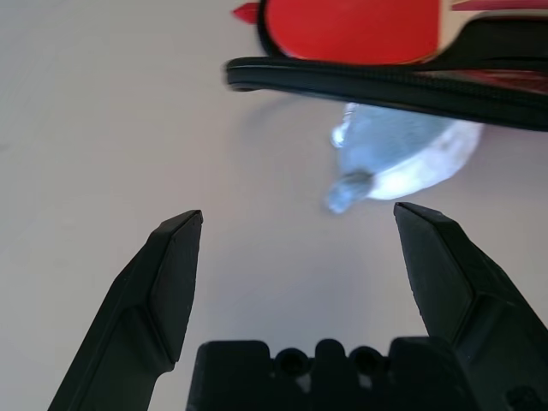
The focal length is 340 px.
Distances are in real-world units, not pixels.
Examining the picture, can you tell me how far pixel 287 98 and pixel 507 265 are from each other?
0.684ft

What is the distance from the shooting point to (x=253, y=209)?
0.861 ft

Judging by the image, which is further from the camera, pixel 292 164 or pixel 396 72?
pixel 292 164

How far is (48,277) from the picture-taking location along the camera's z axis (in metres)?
0.266

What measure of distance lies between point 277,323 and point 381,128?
150 mm

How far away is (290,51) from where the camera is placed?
12.28 inches

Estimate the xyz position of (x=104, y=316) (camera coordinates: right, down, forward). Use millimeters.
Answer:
(-39, 25, 76)

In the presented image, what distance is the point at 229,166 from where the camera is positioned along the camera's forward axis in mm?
280

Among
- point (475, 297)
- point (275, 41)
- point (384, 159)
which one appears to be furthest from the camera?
point (275, 41)

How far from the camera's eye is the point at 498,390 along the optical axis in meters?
0.073

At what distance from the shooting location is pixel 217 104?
0.307 meters

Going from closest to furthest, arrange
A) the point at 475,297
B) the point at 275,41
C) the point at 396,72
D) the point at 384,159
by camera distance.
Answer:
the point at 475,297
the point at 396,72
the point at 384,159
the point at 275,41

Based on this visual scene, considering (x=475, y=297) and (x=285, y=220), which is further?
(x=285, y=220)

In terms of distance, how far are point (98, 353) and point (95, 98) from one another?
1.082 feet

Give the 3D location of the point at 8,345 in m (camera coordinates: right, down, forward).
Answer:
(-0.198, 0.103, 0.250)

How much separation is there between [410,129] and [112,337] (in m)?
0.204

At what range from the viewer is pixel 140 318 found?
0.262 ft

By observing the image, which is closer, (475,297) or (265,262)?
(475,297)

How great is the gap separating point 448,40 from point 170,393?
347 mm

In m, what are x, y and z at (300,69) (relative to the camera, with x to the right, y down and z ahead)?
(0.012, -0.064, 0.158)

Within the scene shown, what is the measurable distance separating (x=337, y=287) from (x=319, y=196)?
0.069 m

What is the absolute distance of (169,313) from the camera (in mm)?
93

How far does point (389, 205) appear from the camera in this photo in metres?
0.247
